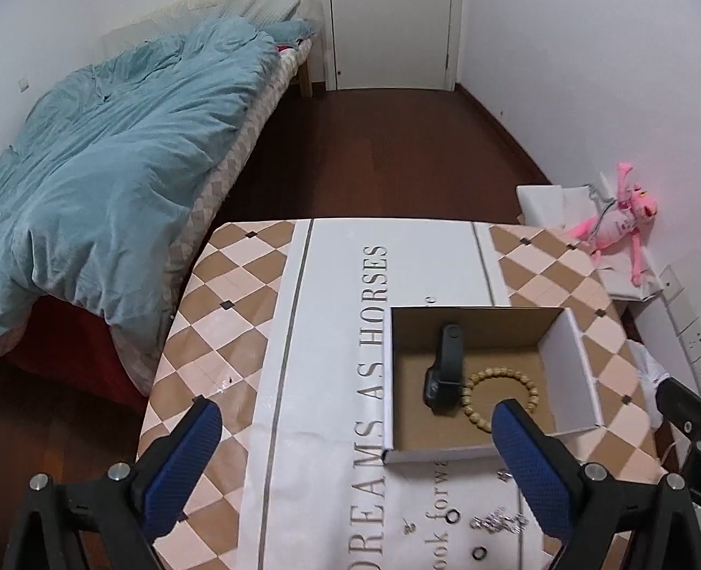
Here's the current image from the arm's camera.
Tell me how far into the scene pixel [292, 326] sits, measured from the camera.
35.1 cm.
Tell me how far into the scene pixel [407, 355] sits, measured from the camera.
32.1 cm.
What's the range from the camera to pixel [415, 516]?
22.5 cm.
